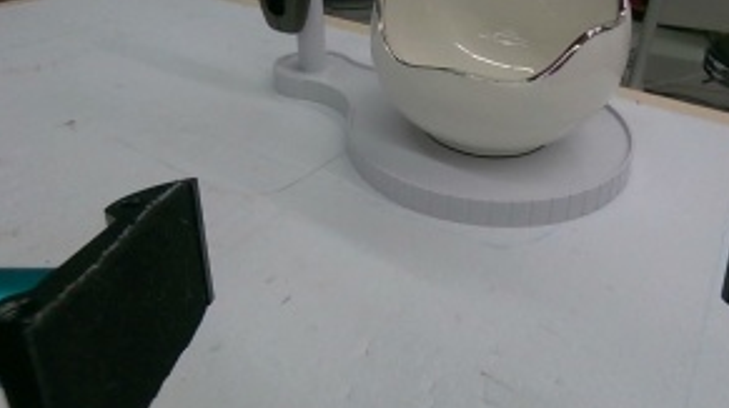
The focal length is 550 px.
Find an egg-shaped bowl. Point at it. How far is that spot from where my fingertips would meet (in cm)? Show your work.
Where the fingertips would meet: at (450, 208), depth ≈ 11.2 cm
Egg-shaped bowl: at (502, 8), depth ≈ 32.8 cm
Ahead = object depth - fingertip depth = 32.8 - 11.2 = 21.6 cm
Right of the fingertips ≈ 4.8 cm
Down from the fingertips ≈ -10.8 cm
Distance = sqrt(ahead^2 + right^2 + down^2) = sqrt(21.6^2 + 4.8^2 + (-10.8)^2) = 24.6 cm
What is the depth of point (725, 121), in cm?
36.8
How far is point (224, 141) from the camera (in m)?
0.33
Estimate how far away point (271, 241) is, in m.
0.25
